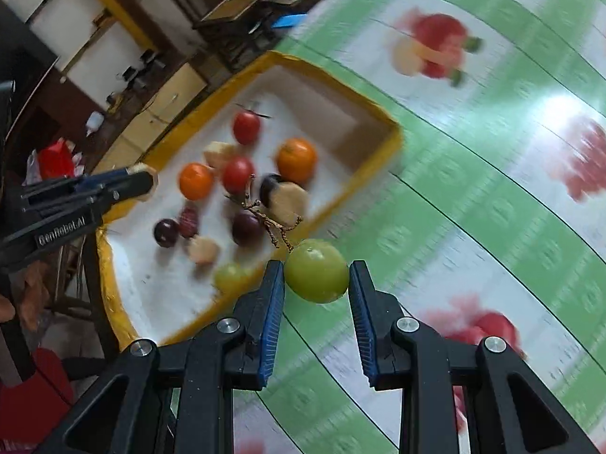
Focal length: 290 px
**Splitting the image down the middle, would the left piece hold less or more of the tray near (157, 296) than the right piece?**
more

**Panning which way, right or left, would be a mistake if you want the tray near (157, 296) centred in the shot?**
right

